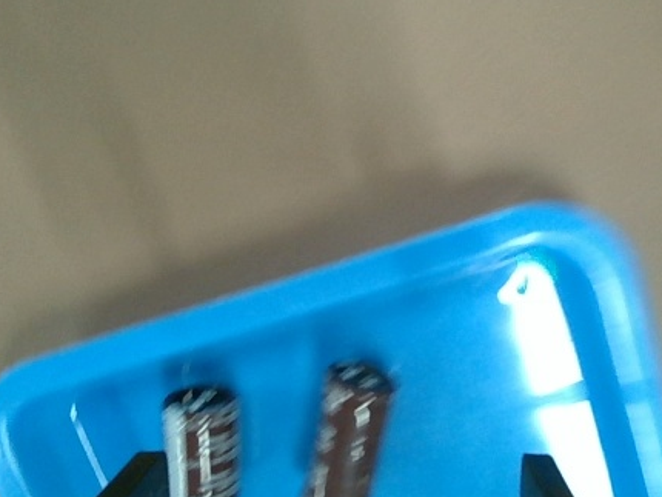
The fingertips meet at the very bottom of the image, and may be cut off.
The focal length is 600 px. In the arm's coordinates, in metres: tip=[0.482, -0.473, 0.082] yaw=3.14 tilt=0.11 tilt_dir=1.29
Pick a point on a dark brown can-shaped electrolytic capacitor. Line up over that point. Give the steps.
Dark brown can-shaped electrolytic capacitor: pixel (357, 393)
Where the gripper would land: (358, 403)
Error right in the picture ≈ 0.000 m
Error up in the picture ≈ 0.003 m
Picture right, in the arm's axes = (cos(yaw), sin(yaw)) = (cos(3.14), sin(3.14)) = (-1.000, 0.002)
Picture up, in the arm's axes = (-sin(yaw), cos(yaw)) = (-0.002, -1.000)
Move = error right * picture right + error up * picture up = 0.000 * (-1.000, 0.002) + 0.003 * (-0.002, -1.000) = (0.000, -0.003) m
Goal = tip + move = (0.482, -0.473) + (0.000, -0.003) = (0.482, -0.476) m
Length of the move = sqrt(0.000^2 + (-0.003)^2) = 0.003 m
Lined up already (within 0.02 m)? 0.003 < 0.02, so yes
